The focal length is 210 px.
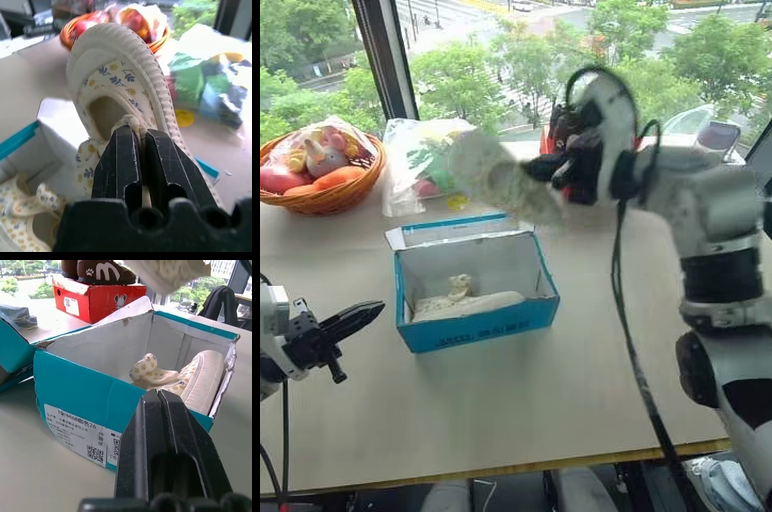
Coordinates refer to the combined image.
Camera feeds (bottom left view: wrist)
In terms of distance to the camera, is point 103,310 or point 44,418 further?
point 103,310

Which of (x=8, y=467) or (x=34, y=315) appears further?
(x=34, y=315)

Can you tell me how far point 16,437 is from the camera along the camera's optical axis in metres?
0.194

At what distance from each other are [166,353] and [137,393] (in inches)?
8.16

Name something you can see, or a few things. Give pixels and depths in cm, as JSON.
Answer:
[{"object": "red box", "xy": [96, 296], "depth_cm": 48.3}]

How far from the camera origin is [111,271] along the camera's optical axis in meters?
0.496

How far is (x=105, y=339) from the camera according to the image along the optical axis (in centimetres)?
22.7

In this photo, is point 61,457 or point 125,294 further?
point 125,294

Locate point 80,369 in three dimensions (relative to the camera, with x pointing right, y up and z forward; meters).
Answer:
(-0.030, 0.011, 0.140)

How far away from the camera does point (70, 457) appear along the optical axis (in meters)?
0.182

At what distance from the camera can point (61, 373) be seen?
14.8cm

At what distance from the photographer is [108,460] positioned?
0.168 metres

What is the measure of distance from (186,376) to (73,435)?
11.7 cm

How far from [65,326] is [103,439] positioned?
1.246 feet

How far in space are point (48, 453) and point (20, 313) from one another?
33.2cm

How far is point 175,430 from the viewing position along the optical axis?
0.064 meters

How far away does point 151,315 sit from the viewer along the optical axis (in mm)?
306

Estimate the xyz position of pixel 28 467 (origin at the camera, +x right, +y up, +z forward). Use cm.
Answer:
(-7.9, -6.6, 17.0)
